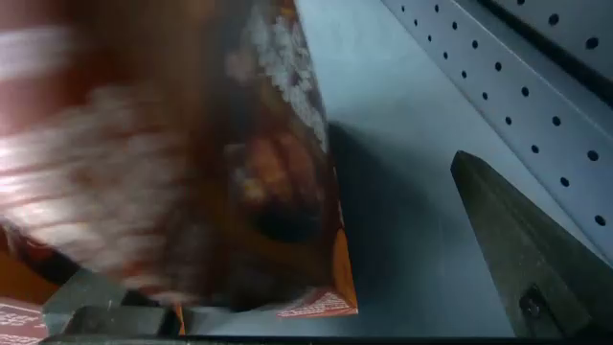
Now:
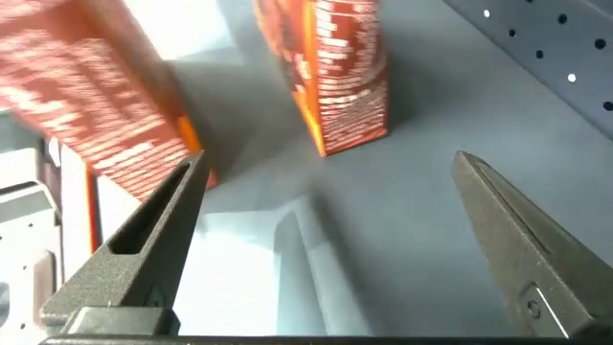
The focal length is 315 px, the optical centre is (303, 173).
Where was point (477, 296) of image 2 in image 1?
out of view
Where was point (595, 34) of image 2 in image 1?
out of view
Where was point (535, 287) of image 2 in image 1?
on the gripper
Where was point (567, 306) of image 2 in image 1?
on the gripper
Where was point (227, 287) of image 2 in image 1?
out of view
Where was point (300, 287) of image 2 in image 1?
out of view
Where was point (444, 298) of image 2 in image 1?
out of view
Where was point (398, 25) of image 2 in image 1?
[428, 140]
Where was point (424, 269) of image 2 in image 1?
out of view
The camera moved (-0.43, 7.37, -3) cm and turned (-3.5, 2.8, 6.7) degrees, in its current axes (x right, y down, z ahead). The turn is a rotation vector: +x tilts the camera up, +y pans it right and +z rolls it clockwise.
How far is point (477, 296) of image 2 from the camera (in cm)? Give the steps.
Same point in image 1: out of view, so can't triangulate
Depth by eye ≈ 15.5 cm
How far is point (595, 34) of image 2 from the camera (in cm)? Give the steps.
Same point in image 1: out of view, so can't triangulate
Depth by eye ≈ 17.0 cm
